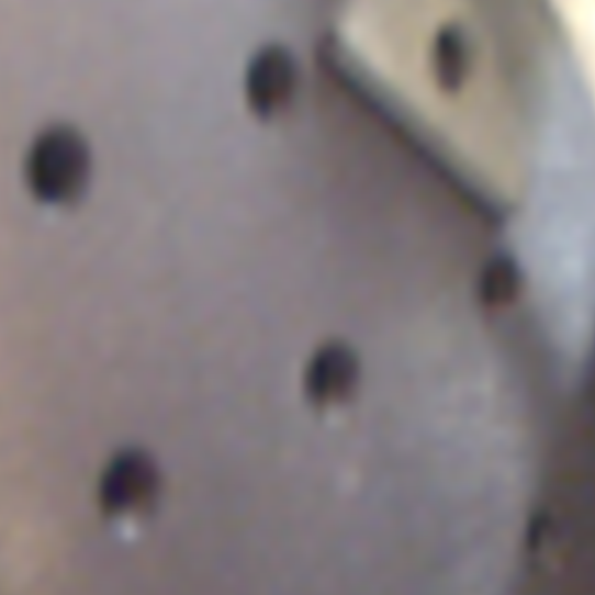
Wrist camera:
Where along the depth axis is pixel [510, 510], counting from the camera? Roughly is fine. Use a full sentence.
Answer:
The camera sees pixel [510, 510] at a depth of 137 millimeters.
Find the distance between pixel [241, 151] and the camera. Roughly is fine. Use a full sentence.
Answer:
The depth of pixel [241, 151] is 118 millimeters.
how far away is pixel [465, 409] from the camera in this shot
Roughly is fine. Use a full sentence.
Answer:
The depth of pixel [465, 409] is 133 millimeters.
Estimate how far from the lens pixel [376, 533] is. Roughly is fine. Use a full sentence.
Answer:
The camera is separated from pixel [376, 533] by 127 millimeters.
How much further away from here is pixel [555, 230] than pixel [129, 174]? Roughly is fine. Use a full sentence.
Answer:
The distance from the camera to pixel [555, 230] exceeds that to pixel [129, 174] by 27 millimeters.
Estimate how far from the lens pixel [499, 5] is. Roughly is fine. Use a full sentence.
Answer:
Pixel [499, 5] lies at roughly 132 millimeters from the camera.
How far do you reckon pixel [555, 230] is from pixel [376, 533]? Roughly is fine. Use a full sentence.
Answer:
Pixel [555, 230] and pixel [376, 533] sit about 36 millimeters from each other.
